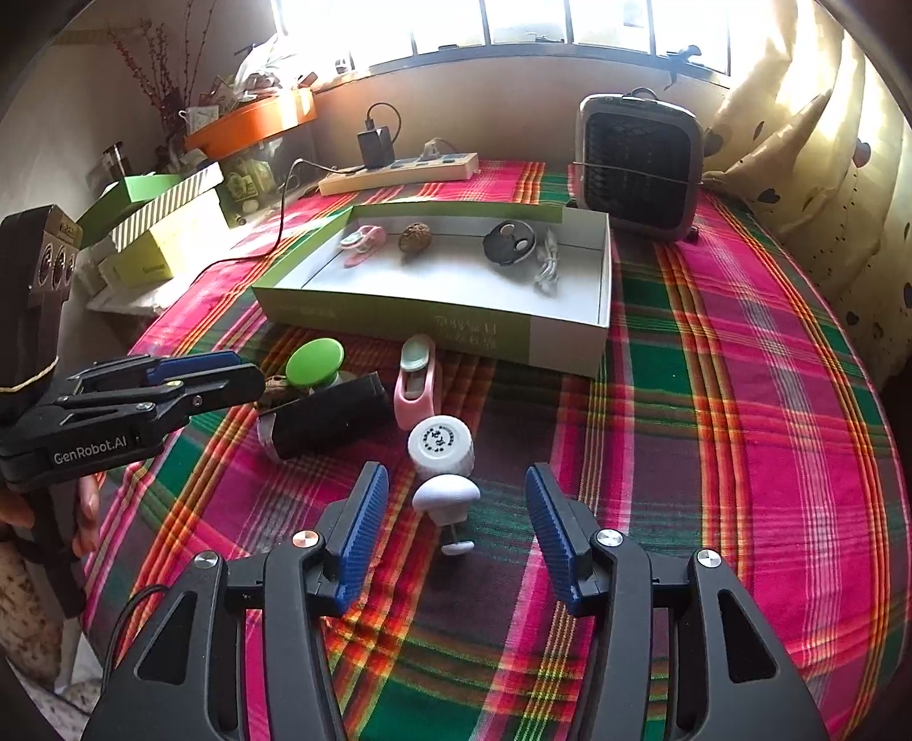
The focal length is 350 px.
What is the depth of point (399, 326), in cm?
19.9
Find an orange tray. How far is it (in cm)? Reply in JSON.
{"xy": [271, 117], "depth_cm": 42.4}
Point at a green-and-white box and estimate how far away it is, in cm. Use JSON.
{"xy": [479, 307], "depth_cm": 16.8}
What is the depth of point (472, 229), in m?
0.289
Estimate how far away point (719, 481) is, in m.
0.127
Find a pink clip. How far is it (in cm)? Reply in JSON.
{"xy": [369, 237], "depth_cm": 28.6}
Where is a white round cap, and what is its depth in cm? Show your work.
Pixel: (438, 441)
Opposite edges: (408, 449), (472, 443)
Size in pixels = sqrt((472 - 408)^2 + (449 - 443)^2) = 64 px
Real size: about 2.6 cm
Depth = focal length * real size / size in pixels = 350 * 2.6 / 64 = 14.2 cm
